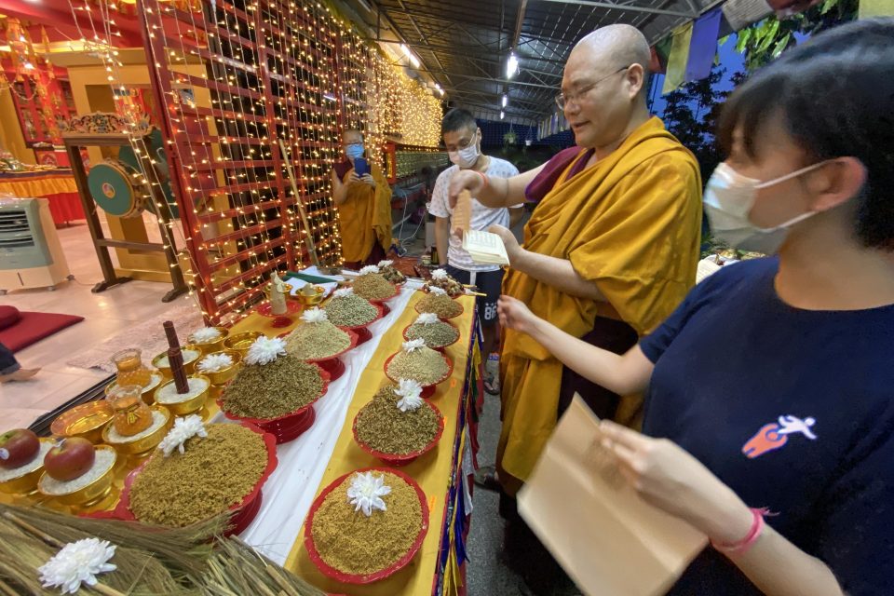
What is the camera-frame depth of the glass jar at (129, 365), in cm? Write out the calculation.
Opposite edges: (115, 373), (151, 373)
True size parallel to the image plane ≈ 12.9 cm
Size in pixels = 151 - 115 = 36 px
Focal length ≈ 370 px
Distance = focal length · true size / size in pixels = 370 · 12.9 / 36 = 132.6 cm
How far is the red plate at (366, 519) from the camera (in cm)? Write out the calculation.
Opposite edges: (304, 527), (428, 526)
True size parallel to the image plane ≈ 28.2 cm
Size in pixels = √((428 - 304)² + (527 - 526)²) = 124 px
Distance = focal length · true size / size in pixels = 370 · 28.2 / 124 = 84.1 cm
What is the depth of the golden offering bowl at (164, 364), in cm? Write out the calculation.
Opposite edges: (152, 365), (200, 353)
True size parallel to the image plane ≈ 20.4 cm
Size in pixels = √((200 - 152)² + (365 - 353)²) = 49 px
Distance = focal length · true size / size in pixels = 370 · 20.4 / 49 = 154.0 cm
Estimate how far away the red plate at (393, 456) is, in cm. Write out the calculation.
Opposite edges: (351, 431), (443, 431)
True size parallel to the image plane ≈ 27.8 cm
Size in pixels = 443 - 351 = 92 px
Distance = focal length · true size / size in pixels = 370 · 27.8 / 92 = 111.8 cm
